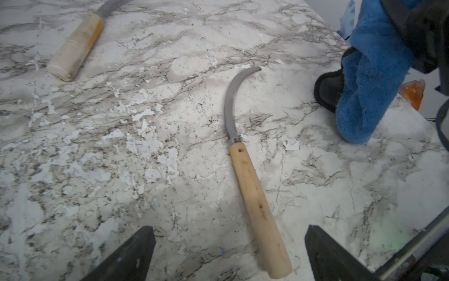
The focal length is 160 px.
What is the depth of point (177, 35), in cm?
29.0
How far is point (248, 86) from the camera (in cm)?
26.2
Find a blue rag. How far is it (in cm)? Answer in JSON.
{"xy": [376, 66], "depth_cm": 15.2}
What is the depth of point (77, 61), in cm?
21.1
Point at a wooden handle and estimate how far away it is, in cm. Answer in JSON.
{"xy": [267, 234], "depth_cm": 14.9}
